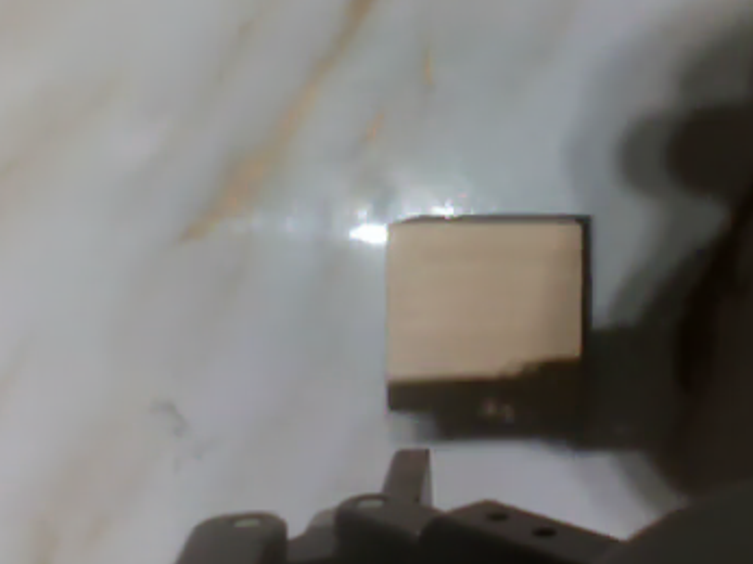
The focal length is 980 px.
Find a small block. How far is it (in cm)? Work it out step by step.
Position in the image: (485, 274)
Edges: (387, 301), (582, 301)
Apparent size = 582 − 387 = 195 px
True size ≈ 5.0 cm
Depth = focal length × true size / apparent size = 980 × 5.0 / 195 = 25.1 cm
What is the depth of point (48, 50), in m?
0.301
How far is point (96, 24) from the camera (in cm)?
30.0
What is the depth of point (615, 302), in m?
0.295
